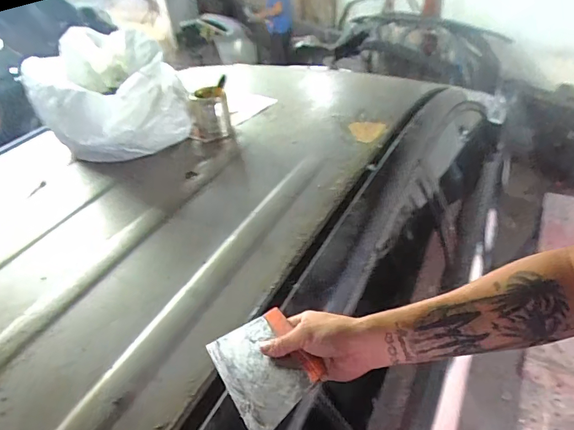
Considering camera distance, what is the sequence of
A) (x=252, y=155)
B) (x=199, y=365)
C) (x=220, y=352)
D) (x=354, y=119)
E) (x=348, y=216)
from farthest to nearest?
(x=354, y=119) > (x=252, y=155) > (x=348, y=216) > (x=199, y=365) > (x=220, y=352)

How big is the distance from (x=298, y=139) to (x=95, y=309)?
2.069 ft

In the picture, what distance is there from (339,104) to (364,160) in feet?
0.828

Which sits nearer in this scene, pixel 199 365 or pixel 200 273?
pixel 199 365

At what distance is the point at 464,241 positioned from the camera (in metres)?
1.659

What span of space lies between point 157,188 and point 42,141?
0.362m

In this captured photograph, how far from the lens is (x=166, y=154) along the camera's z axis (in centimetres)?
97.1

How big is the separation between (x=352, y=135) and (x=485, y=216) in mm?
1001

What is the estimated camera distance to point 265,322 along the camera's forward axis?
50.3 cm

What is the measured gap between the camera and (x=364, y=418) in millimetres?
811

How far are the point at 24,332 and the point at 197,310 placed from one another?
26.3 centimetres

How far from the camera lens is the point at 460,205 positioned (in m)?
1.748

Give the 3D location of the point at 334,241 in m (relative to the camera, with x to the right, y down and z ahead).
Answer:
(0.092, 0.052, 0.768)

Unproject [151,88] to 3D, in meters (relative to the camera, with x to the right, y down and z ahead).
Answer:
(-0.303, -0.283, 0.885)

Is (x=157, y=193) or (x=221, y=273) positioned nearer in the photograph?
(x=221, y=273)

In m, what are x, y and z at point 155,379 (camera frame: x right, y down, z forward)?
(-0.182, 0.228, 0.552)

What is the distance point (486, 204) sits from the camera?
1.775m

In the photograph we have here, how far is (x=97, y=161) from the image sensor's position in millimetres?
933

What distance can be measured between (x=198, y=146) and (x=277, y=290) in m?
0.499

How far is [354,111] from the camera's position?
1.153 metres

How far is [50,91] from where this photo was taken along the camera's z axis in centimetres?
83.8

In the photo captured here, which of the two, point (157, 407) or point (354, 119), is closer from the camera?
point (157, 407)

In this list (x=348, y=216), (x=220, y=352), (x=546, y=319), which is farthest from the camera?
(x=348, y=216)
